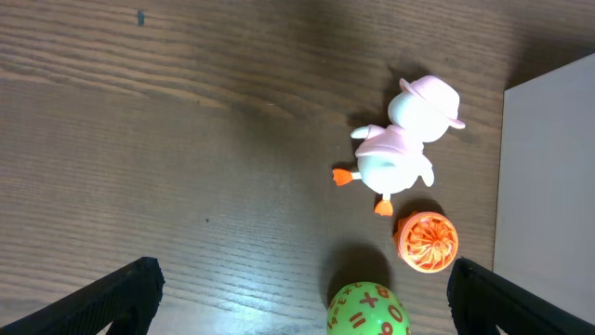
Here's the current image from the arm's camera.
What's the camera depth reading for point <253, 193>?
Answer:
Around 27.6 centimetres
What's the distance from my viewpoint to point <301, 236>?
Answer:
Around 27.6 centimetres
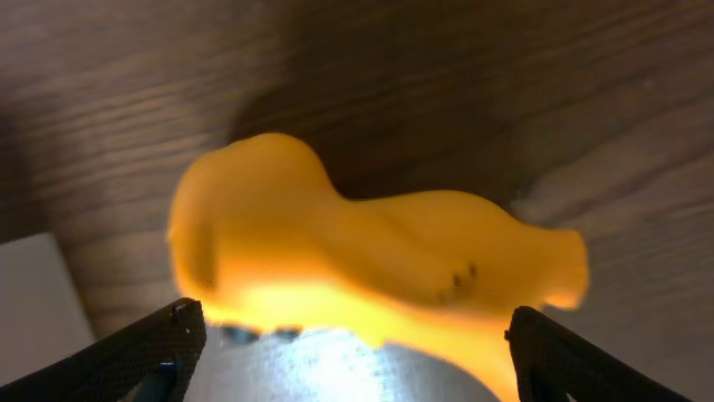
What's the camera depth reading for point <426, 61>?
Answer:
Around 15.5 centimetres
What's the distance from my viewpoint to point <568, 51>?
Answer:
Around 15.2 centimetres
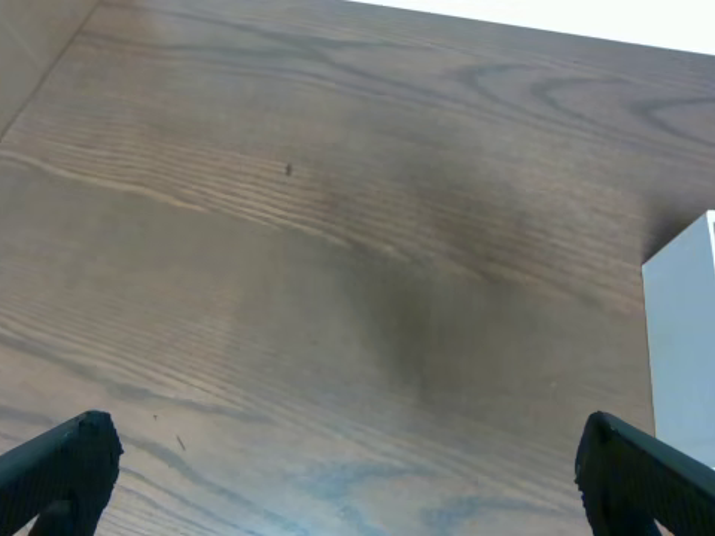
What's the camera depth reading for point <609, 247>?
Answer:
Around 47.7 centimetres
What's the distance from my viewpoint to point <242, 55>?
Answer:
Around 60.4 centimetres
